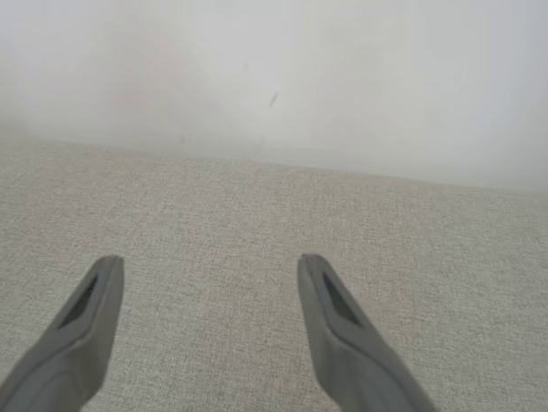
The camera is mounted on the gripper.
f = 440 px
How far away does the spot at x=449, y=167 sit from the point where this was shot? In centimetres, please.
roughly 53.0 centimetres
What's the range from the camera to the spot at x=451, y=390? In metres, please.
roughly 0.231 metres
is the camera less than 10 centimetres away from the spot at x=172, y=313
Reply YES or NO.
NO
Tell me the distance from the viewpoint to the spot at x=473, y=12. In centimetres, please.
roughly 43.0 centimetres
